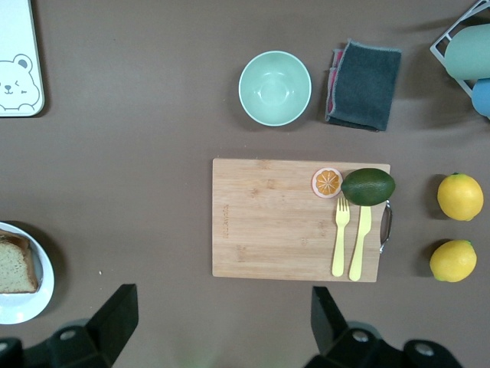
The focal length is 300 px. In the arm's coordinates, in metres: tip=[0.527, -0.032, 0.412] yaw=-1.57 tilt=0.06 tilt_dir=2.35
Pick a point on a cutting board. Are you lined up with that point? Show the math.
Cutting board: pixel (291, 223)
Spot straight below the gripper: (248, 182)
Error right in the image ≈ 0.080 m
Error up in the image ≈ -0.080 m
Image right, in the arm's axes = (cos(yaw), sin(yaw)) = (cos(-1.57), sin(-1.57)) = (0.001, -1.000)
Image up, in the arm's axes = (-sin(yaw), cos(yaw)) = (1.000, 0.001)
Move = error right × image right + error up × image up = 0.080 × (0.001, -1.000) + (-0.080) × (1.000, 0.001) = (-0.080, -0.080) m
Goal = tip + move = (0.527, -0.032) + (-0.080, -0.080) = (0.447, -0.112) m
Length of the move = √((-0.080)² + (-0.080)²) = 0.113 m
Lined up (within 0.02 m)? 0.113 ≥ 0.02, so no
